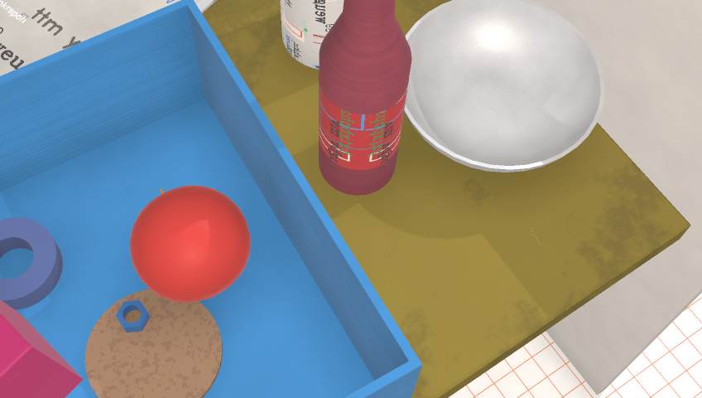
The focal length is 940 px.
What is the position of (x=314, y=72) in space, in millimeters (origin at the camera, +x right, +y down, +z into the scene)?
(-30, -103, 765)

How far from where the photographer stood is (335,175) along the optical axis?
0.70 m

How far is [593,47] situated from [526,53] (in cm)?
31.2

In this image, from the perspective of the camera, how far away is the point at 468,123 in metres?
0.74

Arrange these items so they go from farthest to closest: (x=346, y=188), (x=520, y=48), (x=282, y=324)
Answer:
(x=520, y=48) > (x=346, y=188) > (x=282, y=324)

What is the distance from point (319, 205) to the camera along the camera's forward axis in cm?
57.6

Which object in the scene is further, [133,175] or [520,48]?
[520,48]

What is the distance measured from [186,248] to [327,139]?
13.0cm

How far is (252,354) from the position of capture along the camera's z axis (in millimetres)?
652

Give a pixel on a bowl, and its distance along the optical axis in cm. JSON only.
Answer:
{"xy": [502, 84], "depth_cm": 76.0}

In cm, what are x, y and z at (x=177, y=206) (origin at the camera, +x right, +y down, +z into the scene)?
(-11.3, 0.5, 61.3)

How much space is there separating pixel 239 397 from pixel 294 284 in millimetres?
90

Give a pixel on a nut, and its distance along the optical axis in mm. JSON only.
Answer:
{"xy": [129, 308], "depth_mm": 654}

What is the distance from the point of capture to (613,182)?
72.7cm

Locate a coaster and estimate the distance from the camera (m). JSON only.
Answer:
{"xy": [155, 351], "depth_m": 0.647}

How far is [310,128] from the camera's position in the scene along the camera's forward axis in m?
0.74

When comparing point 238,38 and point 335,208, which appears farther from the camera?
point 238,38

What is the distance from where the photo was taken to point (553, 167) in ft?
2.40

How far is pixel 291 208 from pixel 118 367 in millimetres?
161

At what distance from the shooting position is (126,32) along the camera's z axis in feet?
2.08
